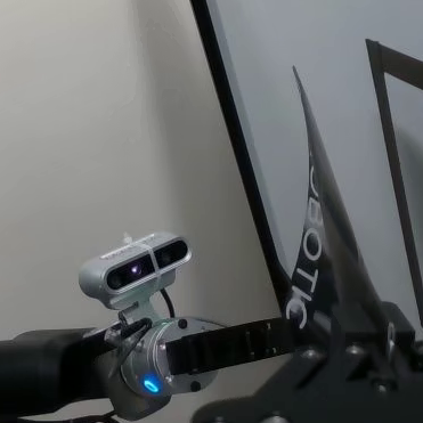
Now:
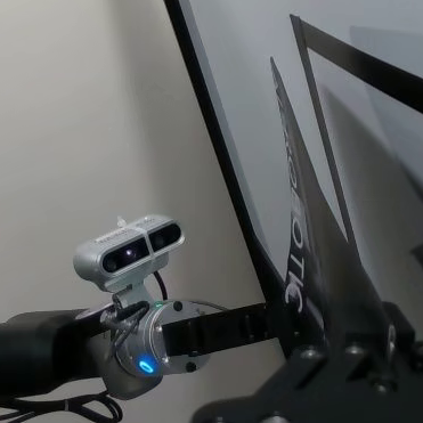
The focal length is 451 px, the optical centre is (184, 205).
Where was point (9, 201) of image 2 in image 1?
[20, 215]
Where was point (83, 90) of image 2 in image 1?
[99, 105]
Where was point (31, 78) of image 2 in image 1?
[47, 91]
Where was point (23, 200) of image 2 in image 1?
[34, 214]
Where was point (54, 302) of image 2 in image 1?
[62, 319]
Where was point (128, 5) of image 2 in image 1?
[147, 21]
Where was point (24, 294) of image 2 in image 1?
[32, 310]
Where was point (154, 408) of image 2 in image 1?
out of view
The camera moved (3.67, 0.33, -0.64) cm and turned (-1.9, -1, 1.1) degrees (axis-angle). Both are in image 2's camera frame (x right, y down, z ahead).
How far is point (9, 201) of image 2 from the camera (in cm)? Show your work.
In image 1: (20, 215)
Lens distortion: small
With the camera's turn undone = (20, 215) rotated by (1.9, 1, -1.1) degrees = (29, 203)
Disparity in x = 29 − 9 = 20 px
Pixels from centre = 29 − 184 = -155 px
Depth = (focal length × move right − pixels from centre × move ahead) ÷ disparity = (451 × 3.67 − (-155) × (-0.64)) ÷ 20 = (1655.17 − 99.2) ÷ 20 = 1555.97 ÷ 20 = 77.8 cm
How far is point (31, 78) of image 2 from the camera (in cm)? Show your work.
In image 1: (47, 91)
Lens distortion: small
With the camera's turn undone = (47, 91) rotated by (1.9, 1, -1.1) degrees = (52, 78)
Disparity in x = 52 − 31 = 21 px
Pixels from centre = 52 − 184 = -132 px
Depth = (focal length × move right − pixels from centre × move ahead) ÷ disparity = (451 × 3.67 − (-132) × (-0.64)) ÷ 21 = (1655.17 − 84.48) ÷ 21 = 1570.69 ÷ 21 = 74.8 cm
